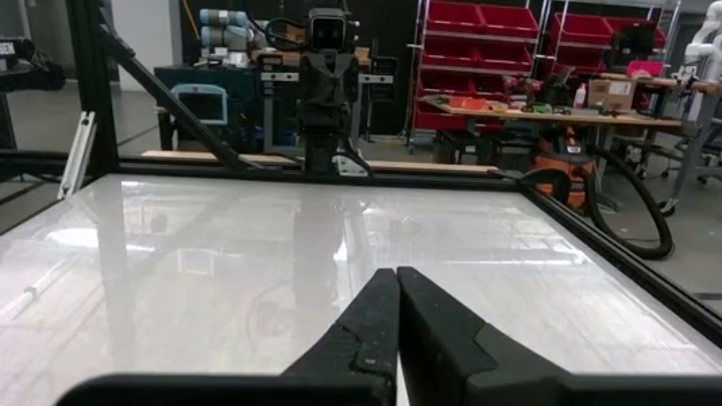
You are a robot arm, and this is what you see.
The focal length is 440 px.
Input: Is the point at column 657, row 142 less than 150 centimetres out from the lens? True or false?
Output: False
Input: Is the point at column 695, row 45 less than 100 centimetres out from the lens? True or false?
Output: False
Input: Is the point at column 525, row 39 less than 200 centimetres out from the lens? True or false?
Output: False
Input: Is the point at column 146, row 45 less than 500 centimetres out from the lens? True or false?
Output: True
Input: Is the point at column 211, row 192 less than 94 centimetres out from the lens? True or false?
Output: True
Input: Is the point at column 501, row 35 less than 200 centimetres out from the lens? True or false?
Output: False
